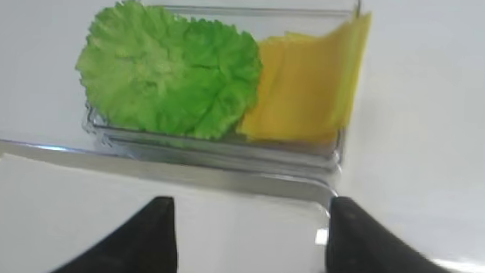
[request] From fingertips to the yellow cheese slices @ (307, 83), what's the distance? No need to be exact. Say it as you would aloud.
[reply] twenty-one centimetres
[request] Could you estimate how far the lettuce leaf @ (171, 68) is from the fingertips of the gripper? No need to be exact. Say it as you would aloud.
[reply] twenty-six centimetres
